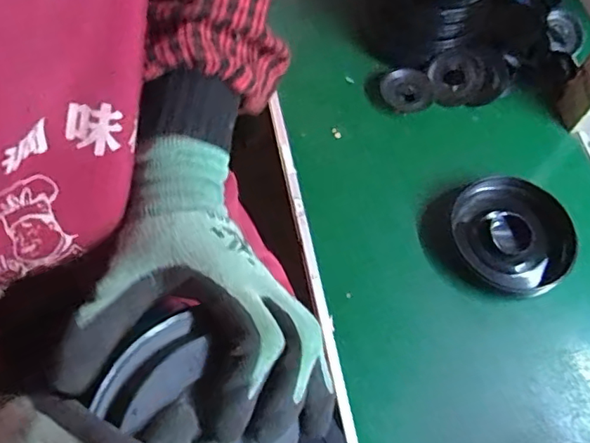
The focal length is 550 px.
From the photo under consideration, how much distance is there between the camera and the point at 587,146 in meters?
0.62

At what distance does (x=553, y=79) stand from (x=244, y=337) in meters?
0.55

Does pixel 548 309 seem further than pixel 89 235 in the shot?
Yes

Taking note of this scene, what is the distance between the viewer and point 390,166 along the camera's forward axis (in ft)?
1.93

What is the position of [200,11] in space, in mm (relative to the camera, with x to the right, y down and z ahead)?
(-53, -119, 314)

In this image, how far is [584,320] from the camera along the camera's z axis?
522 mm

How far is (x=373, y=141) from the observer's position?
598mm

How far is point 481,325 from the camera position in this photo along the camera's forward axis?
51.4cm

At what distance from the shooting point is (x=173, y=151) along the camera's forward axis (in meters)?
0.32

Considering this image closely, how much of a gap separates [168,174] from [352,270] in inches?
10.34

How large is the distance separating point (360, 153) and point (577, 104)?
24.1cm

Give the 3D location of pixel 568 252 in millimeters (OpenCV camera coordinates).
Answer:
(256, 29, 519)

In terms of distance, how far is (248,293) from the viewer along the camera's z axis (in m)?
0.28

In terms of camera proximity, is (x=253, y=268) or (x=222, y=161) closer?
(x=253, y=268)

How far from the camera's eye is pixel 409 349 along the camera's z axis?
0.51 metres

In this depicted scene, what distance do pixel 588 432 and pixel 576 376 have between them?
0.05 metres

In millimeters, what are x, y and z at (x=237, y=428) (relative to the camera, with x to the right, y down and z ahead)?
(-28, 100, 268)

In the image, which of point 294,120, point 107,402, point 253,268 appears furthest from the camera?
point 294,120

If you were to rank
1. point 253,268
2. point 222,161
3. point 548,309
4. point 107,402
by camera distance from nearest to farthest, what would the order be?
point 107,402, point 253,268, point 222,161, point 548,309

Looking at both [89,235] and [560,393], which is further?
[560,393]

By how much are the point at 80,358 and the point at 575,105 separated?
0.57 metres

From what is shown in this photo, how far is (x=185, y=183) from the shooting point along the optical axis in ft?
1.05

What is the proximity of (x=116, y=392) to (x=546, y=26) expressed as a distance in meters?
0.63
